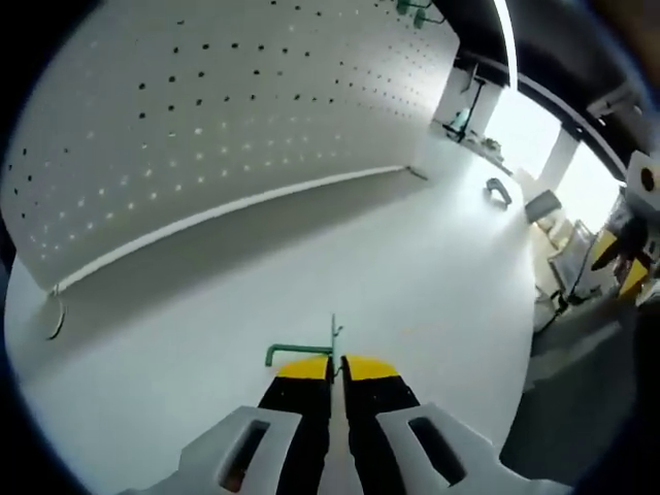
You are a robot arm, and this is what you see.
| real distance pixel [348, 77] to pixel [199, 275] (m) | 0.272 |
| distance camera to pixel [199, 275] (m) | 0.164 |
| measured depth of pixel [354, 303] (m) | 0.184 |
| pixel [351, 365] distance to camera (m) | 0.092 |
